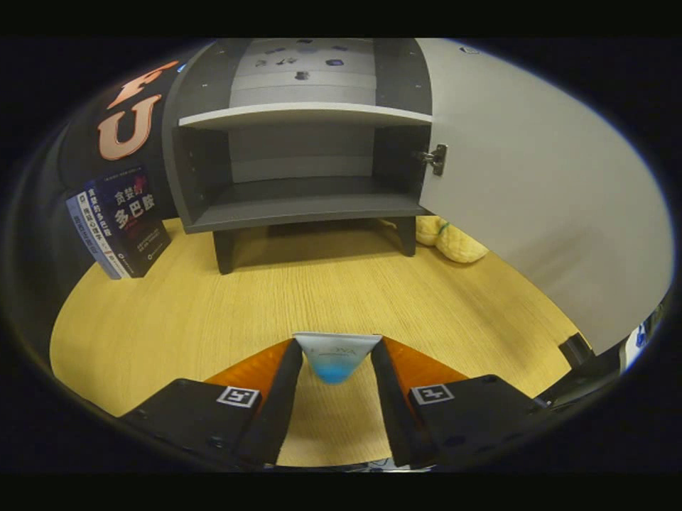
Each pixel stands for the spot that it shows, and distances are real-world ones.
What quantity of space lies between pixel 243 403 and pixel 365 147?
0.706 meters

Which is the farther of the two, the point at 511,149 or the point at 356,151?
the point at 356,151

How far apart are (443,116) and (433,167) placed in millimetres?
118

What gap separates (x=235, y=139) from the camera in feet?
1.636

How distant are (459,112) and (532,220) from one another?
222 millimetres

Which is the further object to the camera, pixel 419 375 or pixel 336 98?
pixel 336 98

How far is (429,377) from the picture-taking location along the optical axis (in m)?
0.092

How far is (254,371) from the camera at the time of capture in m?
0.100

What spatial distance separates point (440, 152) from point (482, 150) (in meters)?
0.103

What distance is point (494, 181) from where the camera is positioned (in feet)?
0.863

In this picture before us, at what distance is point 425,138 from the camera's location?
1.261ft

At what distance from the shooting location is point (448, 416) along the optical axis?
54 millimetres

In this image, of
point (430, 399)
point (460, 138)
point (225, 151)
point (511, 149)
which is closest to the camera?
point (430, 399)

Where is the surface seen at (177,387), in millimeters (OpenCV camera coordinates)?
(-68, 62, 62)

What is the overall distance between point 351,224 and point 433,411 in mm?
517

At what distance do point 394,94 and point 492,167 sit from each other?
1.193ft

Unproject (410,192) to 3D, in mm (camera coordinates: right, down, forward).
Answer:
(160, -167, 504)

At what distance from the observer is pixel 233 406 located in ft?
0.199

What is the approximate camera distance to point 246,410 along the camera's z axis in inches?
2.37

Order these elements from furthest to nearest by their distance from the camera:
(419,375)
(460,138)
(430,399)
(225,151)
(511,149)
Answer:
(225,151) → (460,138) → (511,149) → (419,375) → (430,399)

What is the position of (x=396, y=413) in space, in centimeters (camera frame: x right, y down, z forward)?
(2.2, 7.1, 6.9)

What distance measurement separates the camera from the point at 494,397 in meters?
0.059

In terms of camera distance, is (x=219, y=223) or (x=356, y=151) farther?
(x=356, y=151)
